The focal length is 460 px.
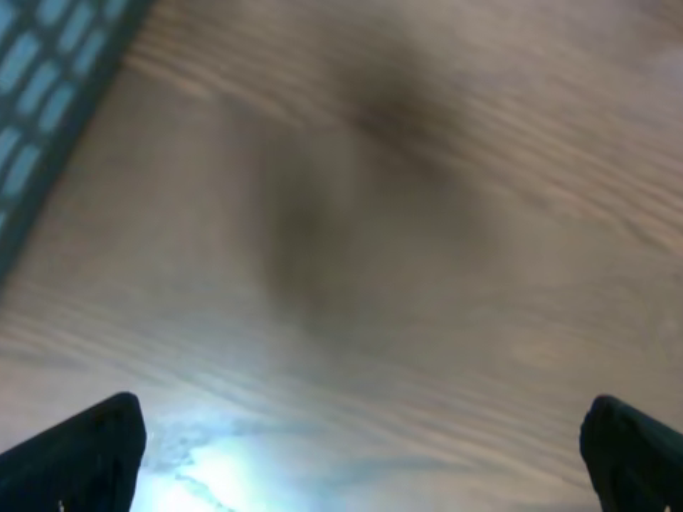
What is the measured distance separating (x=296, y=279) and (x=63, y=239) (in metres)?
0.143

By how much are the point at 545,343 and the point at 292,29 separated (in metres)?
0.280

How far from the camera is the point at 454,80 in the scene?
333mm

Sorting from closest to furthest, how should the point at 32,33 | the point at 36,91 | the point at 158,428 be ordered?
the point at 32,33 < the point at 36,91 < the point at 158,428

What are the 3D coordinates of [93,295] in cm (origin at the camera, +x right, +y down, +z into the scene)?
(-14.9, 2.4, 28.3)

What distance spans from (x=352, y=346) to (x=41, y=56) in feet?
0.727

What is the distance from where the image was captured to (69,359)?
10.86 inches

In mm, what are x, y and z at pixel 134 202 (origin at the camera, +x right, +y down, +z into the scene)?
(-129, -33, 295)

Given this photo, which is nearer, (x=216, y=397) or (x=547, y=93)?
(x=216, y=397)

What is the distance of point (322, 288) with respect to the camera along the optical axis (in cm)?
29.9

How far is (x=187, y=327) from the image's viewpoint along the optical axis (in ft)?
0.938

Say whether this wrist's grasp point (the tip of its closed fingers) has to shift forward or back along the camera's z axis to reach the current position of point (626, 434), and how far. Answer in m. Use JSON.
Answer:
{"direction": "back", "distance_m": 0.018}

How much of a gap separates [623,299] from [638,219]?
0.062 meters

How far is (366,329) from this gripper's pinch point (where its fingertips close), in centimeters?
20.3

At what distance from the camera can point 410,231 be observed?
311 millimetres

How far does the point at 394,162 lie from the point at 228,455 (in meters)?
0.215

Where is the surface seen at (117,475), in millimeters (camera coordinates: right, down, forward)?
(-42, 42, 88)

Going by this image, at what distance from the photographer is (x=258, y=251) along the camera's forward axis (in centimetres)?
29.8

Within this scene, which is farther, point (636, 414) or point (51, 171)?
point (51, 171)

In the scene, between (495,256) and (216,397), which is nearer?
(216,397)

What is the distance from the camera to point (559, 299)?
314 mm

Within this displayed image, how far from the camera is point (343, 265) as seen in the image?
30.3 cm

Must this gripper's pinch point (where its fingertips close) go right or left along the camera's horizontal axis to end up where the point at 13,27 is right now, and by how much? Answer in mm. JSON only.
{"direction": "left", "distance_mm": 134}

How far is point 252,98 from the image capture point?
31.4 centimetres

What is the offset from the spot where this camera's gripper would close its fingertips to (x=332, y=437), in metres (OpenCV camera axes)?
(-0.009, 0.078, 0.189)

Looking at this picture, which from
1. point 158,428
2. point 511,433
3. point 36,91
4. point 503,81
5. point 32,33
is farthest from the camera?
point 503,81

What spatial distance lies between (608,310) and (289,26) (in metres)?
0.301
